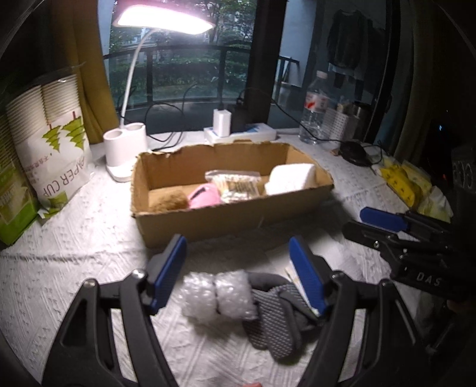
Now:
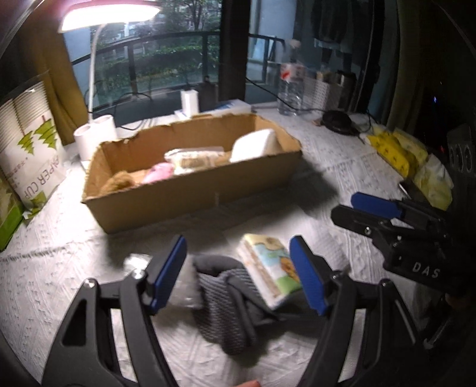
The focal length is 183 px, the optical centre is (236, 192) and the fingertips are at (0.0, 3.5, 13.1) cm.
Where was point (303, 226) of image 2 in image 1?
[332, 250]
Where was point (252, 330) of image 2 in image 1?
[299, 336]
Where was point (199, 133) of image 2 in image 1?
[238, 157]
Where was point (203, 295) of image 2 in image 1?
[257, 308]
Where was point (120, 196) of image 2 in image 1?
[179, 215]
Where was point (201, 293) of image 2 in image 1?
[256, 307]
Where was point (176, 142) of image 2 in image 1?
[217, 163]
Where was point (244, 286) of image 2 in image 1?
[294, 299]
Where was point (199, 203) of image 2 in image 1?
[245, 225]
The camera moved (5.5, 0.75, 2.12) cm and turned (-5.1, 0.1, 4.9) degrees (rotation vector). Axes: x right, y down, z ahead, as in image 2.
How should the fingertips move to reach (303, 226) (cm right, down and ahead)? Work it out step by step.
Same point in image 1: (332, 250)
Lens distortion: too large to triangulate
Depth by eye ≈ 19.2 cm
Right of the camera ≈ 7.6 cm
Down from the camera ≈ 3.9 cm
Offset = (right, down, depth) - fingertips = (7.6, 3.9, 19.2) - (0.0, 3.5, 13.1) = (7.6, 0.4, 6.1) cm
Between the fingers? no
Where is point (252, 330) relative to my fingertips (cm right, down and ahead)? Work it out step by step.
Same point in image 1: (299, 336)
Lens distortion: too large to triangulate
Depth by eye ≈ 11.1 cm
Right of the camera ≈ 1.2 cm
Down from the camera ≈ 10.7 cm
Offset = (right, down, depth) - fingertips = (1.2, 10.7, 11.1) - (0.0, 3.5, 13.1) = (1.2, 7.2, -2.0) cm
Between the fingers? no
